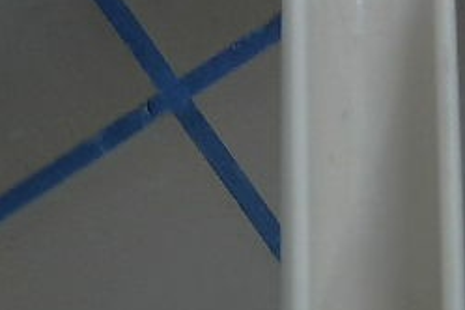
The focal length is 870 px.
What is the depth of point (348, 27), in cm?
15.7
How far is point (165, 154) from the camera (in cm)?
36.2
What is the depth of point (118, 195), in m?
0.365
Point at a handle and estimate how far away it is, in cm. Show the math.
Position in the image: (374, 202)
Edge pixels: (284, 241), (461, 237)
Apparent span = √((461 − 284)² + (241 − 237)²) = 177 px
Actual span ≈ 2.9 cm
Distance = focal length × actual span / apparent span = 870 × 2.9 / 177 = 14.3 cm
